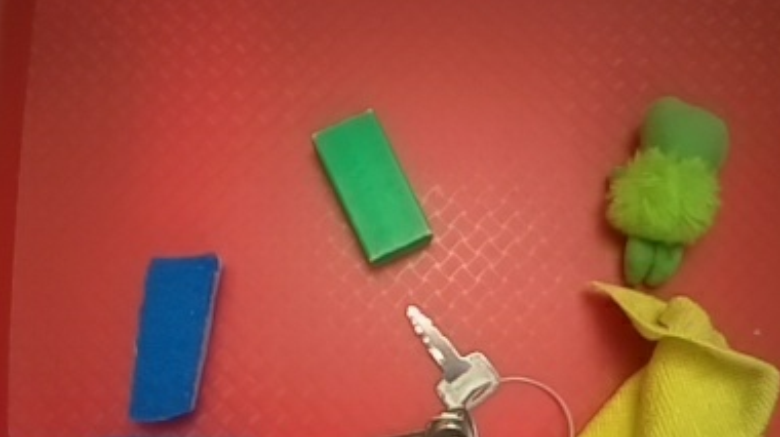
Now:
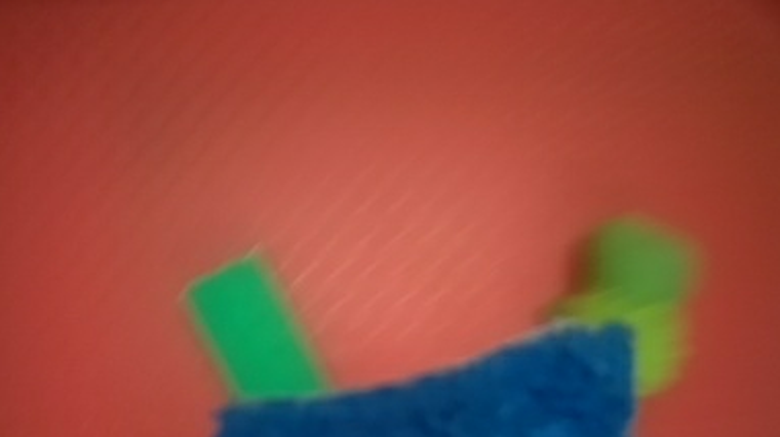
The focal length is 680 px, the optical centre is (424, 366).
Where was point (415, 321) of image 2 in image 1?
[497, 178]
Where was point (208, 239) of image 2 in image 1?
[336, 104]
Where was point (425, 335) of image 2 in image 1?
[505, 190]
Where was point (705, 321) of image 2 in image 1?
[738, 197]
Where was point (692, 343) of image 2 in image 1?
[727, 215]
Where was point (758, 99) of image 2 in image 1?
out of view
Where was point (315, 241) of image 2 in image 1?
[420, 110]
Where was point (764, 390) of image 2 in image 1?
out of view
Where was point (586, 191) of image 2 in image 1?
[640, 88]
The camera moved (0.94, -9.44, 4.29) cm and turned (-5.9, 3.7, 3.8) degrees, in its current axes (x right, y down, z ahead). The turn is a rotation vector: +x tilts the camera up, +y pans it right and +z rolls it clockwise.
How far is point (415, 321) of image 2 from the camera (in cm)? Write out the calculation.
In image 1: (497, 178)
Lens distortion: small
With the camera's turn undone = (497, 178) rotated by (5.9, -3.7, -3.8) degrees = (439, 98)
Parallax in y = 98 − 321 = -223 px
Pixels from centre = 98 − 366 = -268 px
Depth = (focal length × move down − pixels from centre × move ahead) / parallax = (680 × (-9.44) − (-268) × 4.29) / (-223) = (-6419.2 − (-1149.72)) / (-223) = -5269.48 / (-223) = 23.6 cm
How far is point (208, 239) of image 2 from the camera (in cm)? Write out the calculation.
In image 1: (336, 104)
Lens distortion: small
With the camera's turn undone = (336, 104) rotated by (5.9, -3.7, -3.8) degrees = (265, 25)
Parallax in y = 25 − 239 = -214 px
Pixels from centre = 25 − 366 = -341 px
Depth = (focal length × move down − pixels from centre × move ahead) / parallax = (680 × (-9.44) − (-341) × 4.29) / (-214) = (-6419.2 − (-1462.89)) / (-214) = -4956.31 / (-214) = 23.2 cm
